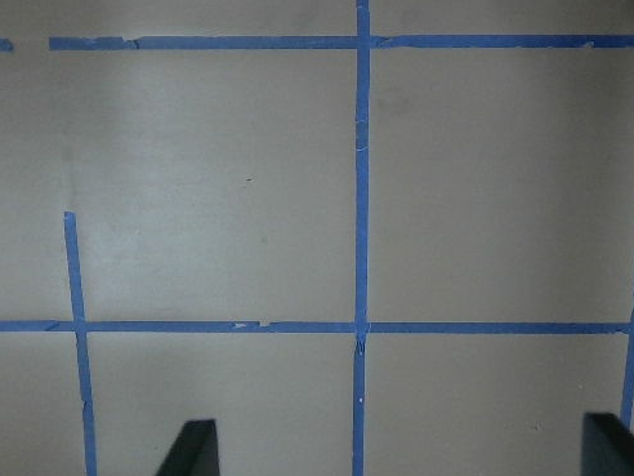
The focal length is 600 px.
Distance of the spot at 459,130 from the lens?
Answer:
473 millimeters.
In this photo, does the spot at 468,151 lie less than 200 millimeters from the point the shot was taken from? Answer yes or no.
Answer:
No.
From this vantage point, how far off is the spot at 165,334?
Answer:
536 millimeters.
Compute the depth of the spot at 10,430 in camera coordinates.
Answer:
571 millimeters.
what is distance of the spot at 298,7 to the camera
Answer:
459 millimeters.
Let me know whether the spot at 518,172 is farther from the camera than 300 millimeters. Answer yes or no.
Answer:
Yes.
